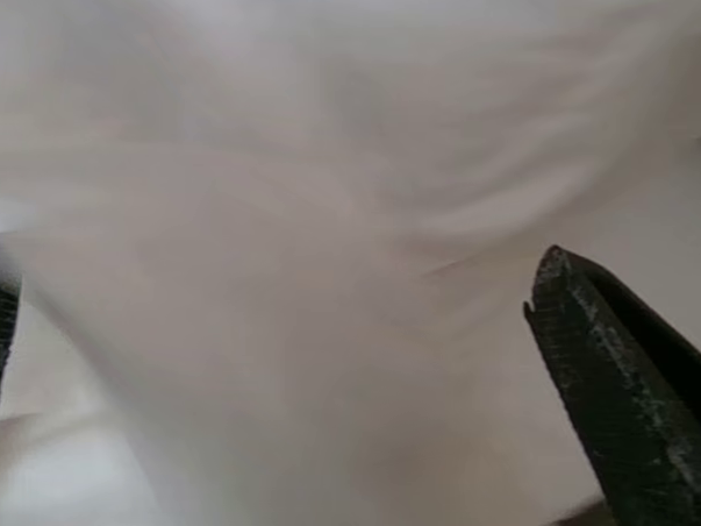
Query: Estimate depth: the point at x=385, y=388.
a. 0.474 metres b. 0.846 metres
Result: a.
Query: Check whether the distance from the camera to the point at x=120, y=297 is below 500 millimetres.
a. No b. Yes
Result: b.
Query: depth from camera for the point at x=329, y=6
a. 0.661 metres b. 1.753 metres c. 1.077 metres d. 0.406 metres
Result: d.
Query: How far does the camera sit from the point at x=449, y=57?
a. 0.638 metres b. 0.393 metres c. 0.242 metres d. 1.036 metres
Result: b.
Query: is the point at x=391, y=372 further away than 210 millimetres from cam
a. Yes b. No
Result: a.
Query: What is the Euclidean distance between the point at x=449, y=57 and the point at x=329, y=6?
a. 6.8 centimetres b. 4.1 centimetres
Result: a.
